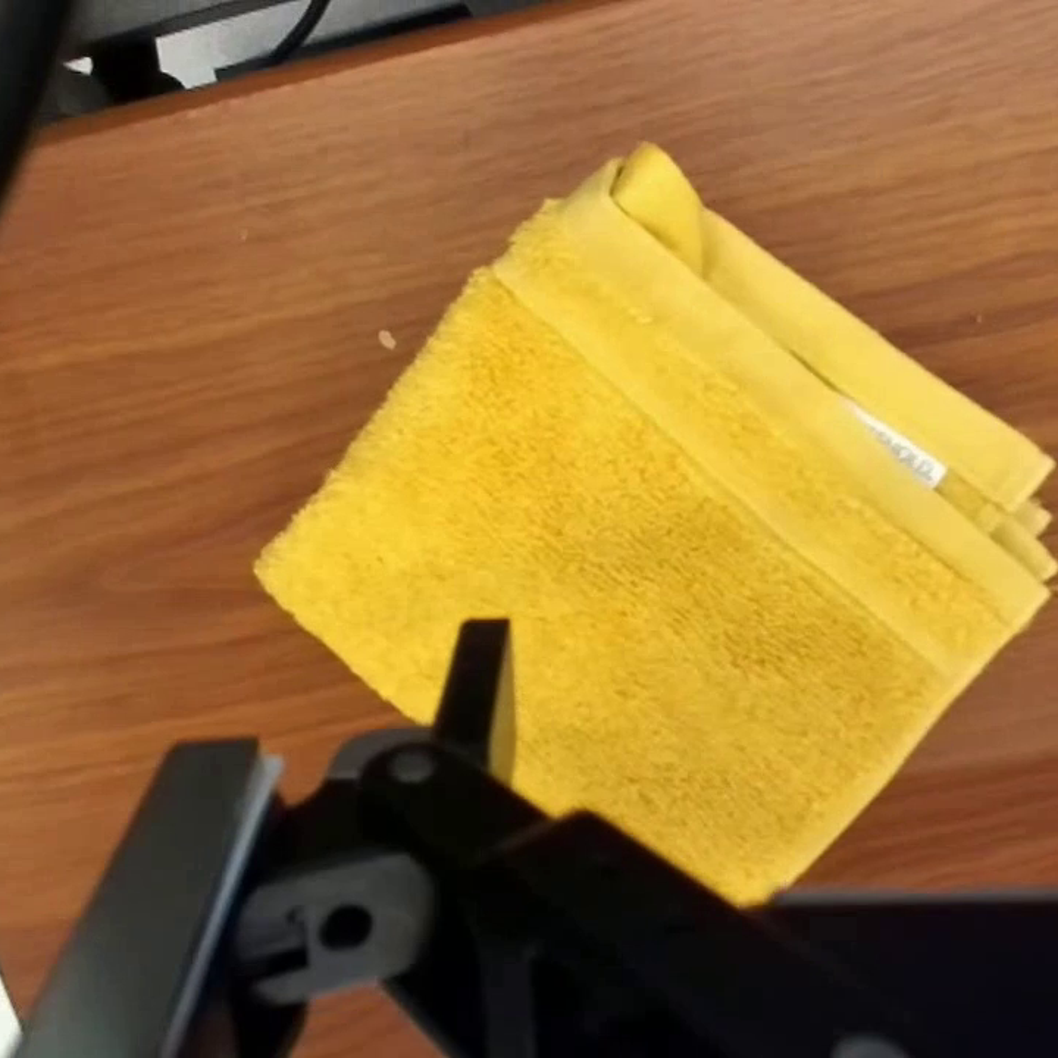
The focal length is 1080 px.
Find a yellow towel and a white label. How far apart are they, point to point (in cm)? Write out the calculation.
Yellow towel: pixel (657, 445), depth ≈ 29.0 cm
White label: pixel (911, 457), depth ≈ 28.3 cm
Offset across the image ≈ 6.7 cm
Depth offset = 29.0 - 28.3 = 0.7 cm
Straight-line distance = √(offset across the image² + depth offset²) = √(6.7² + 0.7²) = 6.7 cm
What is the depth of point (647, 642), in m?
0.299
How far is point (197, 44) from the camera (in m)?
0.348
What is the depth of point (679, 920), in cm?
8.5
